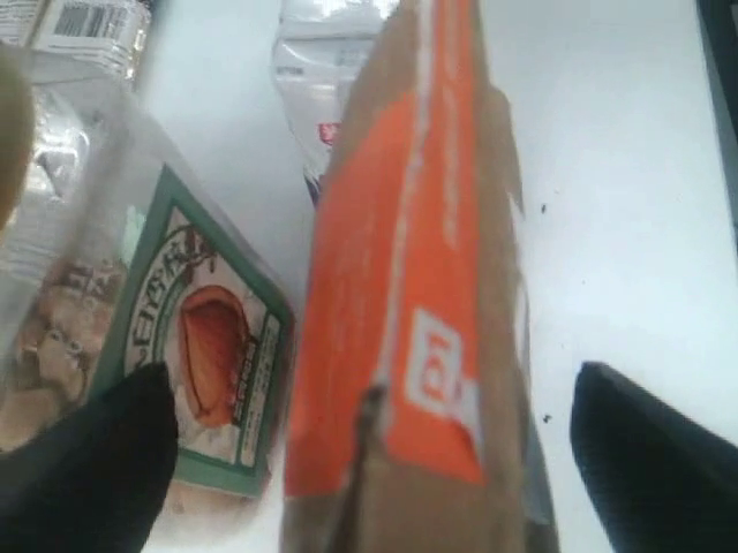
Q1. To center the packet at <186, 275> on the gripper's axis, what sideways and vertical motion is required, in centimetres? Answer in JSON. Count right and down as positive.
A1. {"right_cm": -4.1, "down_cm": -2.3}

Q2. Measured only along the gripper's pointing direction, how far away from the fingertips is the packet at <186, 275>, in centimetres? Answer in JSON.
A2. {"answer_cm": 1.3}

